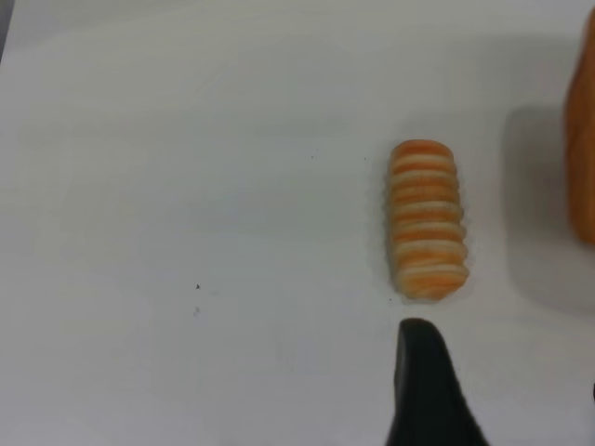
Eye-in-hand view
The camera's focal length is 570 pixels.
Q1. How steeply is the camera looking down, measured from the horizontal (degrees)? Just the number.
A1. 66

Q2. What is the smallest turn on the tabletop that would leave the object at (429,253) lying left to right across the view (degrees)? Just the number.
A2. 88

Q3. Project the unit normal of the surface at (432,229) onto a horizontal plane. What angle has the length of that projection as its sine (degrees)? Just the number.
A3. 5

